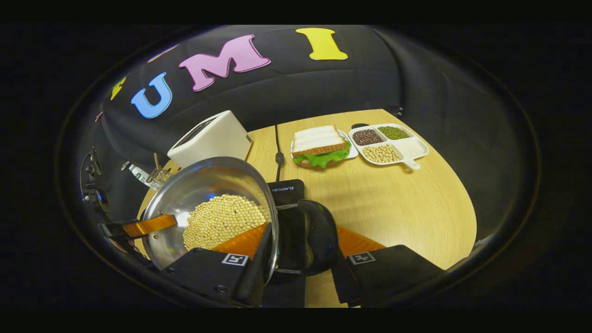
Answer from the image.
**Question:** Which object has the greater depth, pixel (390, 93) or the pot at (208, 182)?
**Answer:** Of pixel (390, 93) and the pot at (208, 182), the one sitting further away is pixel (390, 93).

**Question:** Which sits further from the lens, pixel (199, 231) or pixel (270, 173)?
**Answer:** Comparing pixel (270, 173) with pixel (199, 231), the object at greater depth is pixel (270, 173).

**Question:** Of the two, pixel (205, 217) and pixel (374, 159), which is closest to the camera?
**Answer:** Comparing pixel (205, 217) and pixel (374, 159), the smaller distance from the camera belongs to pixel (205, 217).

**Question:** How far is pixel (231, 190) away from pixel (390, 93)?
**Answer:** The direct distance between pixel (231, 190) and pixel (390, 93) works out to 30.1 in.

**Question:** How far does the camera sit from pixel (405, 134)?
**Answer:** The depth at pixel (405, 134) is 10.5 in.

